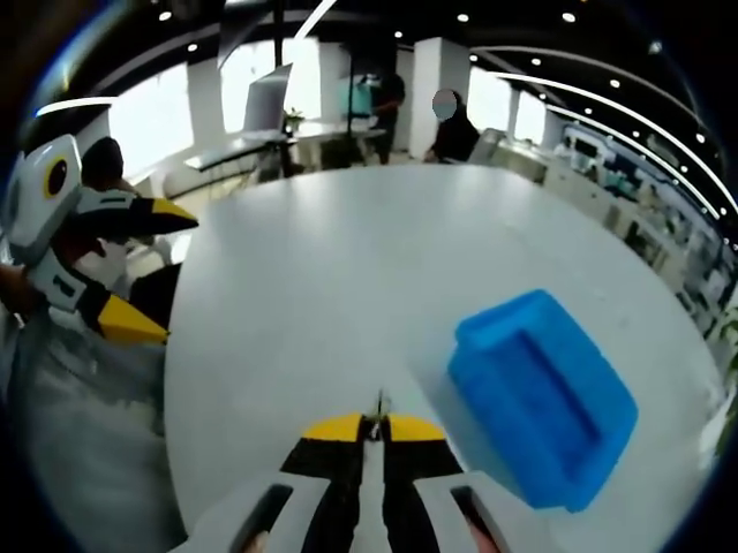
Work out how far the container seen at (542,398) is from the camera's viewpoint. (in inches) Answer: 6.7
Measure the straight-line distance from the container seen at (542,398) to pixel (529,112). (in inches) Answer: 248.7
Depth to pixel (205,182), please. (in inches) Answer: 118.4
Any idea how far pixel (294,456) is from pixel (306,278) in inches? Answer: 9.5
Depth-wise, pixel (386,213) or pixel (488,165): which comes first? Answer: pixel (386,213)
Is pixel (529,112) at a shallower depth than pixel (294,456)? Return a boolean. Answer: false
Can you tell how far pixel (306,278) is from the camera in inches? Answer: 11.3
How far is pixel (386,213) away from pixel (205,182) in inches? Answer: 162.0
